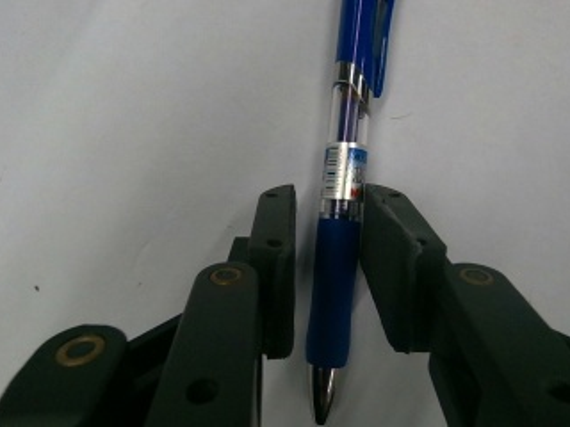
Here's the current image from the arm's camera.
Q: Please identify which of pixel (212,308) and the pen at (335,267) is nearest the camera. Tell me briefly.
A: Pixel (212,308) sits closer.
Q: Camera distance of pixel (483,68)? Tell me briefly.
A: That's 11.4 cm.
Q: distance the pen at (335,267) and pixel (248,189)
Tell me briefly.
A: Somewhere around 3.7 cm.
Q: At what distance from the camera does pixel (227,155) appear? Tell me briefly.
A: 11.7 cm, roughly.
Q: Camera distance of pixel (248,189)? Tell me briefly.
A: Somewhere near 11.6 cm.
